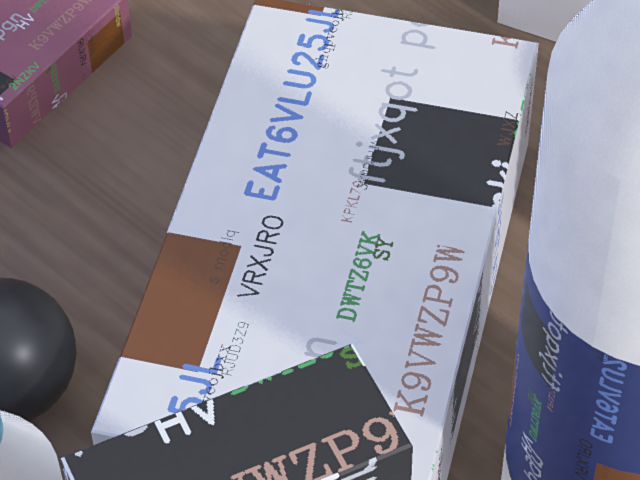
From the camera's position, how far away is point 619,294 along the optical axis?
0.56 m

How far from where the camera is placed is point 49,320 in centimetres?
72.8

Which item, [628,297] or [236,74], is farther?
[236,74]

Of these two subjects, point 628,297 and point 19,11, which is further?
point 19,11

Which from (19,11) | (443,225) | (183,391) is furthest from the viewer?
(19,11)

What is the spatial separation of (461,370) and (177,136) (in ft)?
0.66

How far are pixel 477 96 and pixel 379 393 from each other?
0.26 m

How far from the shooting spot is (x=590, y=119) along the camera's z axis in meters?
0.53

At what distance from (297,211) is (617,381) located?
0.18 metres

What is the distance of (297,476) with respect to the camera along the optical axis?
20.49 inches

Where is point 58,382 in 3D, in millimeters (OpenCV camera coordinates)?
(-98, 53, 731)

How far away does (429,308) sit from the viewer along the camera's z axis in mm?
709

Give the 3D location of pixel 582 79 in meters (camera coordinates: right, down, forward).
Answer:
(0.072, -0.044, 0.532)

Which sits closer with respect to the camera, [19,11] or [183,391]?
[183,391]

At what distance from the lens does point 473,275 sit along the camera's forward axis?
71.8 centimetres

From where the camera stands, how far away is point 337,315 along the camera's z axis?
2.321 ft

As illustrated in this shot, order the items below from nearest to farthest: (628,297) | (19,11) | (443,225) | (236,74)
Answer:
(628,297)
(443,225)
(236,74)
(19,11)

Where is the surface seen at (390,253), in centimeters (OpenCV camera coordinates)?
(2.6, 0.5, 72.5)

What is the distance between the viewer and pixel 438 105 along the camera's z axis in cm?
77.1

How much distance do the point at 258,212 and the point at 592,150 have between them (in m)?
0.23

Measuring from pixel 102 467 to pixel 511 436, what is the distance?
0.20 m

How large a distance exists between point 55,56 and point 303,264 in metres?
0.18

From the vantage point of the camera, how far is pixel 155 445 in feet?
1.73
